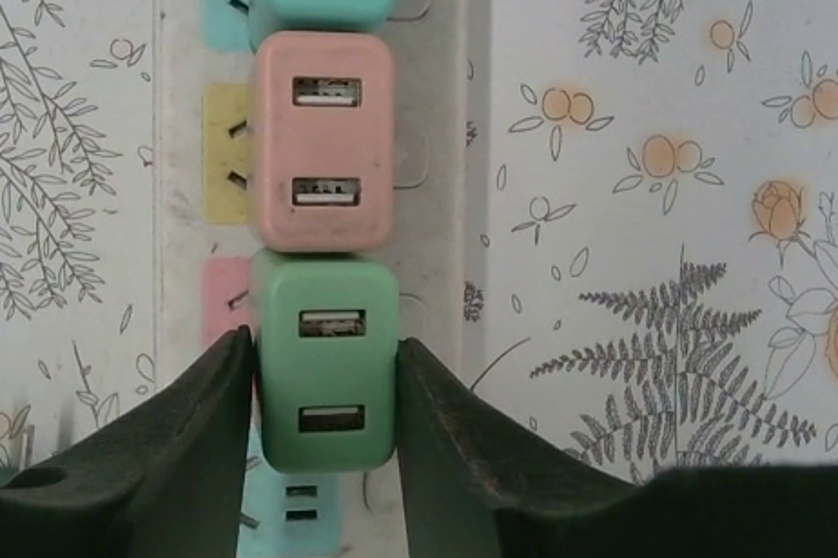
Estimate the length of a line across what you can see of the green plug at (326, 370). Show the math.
Physical size: about 4.0 cm
Edges: (326, 259), (326, 473)
Size in pixels = 473 - 259 = 214 px
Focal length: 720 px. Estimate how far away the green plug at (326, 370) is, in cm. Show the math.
Depth = focal length * physical size / size in pixels = 720 * 4.0 / 214 = 13.5 cm
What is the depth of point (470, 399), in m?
0.105
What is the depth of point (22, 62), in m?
0.194
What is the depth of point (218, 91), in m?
0.171
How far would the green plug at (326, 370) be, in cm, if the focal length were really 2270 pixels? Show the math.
Depth = focal length * physical size / size in pixels = 2270 * 4.0 / 214 = 42.4 cm
